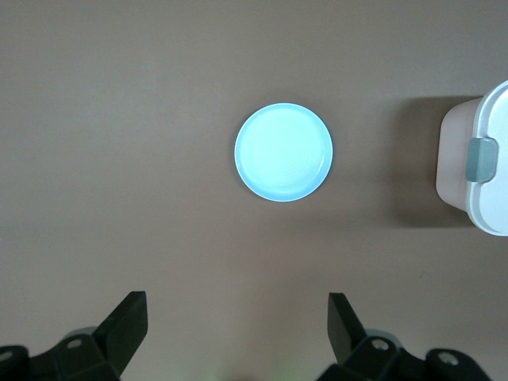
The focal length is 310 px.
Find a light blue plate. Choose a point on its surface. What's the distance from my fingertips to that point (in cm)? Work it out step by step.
Where the fingertips would meet: at (237, 310), depth ≈ 16.4 cm
Light blue plate: at (282, 147), depth ≈ 59.4 cm
Ahead = object depth - fingertip depth = 59.4 - 16.4 = 43.0 cm
Right of the fingertips ≈ 6.1 cm
Down from the fingertips ≈ -15.2 cm
Distance = √(ahead² + right² + down²) = √(43.0² + 6.1² + (-15.2)²) = 46.0 cm
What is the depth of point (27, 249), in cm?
63.0
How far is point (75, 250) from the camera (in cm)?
63.1
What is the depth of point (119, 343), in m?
0.122
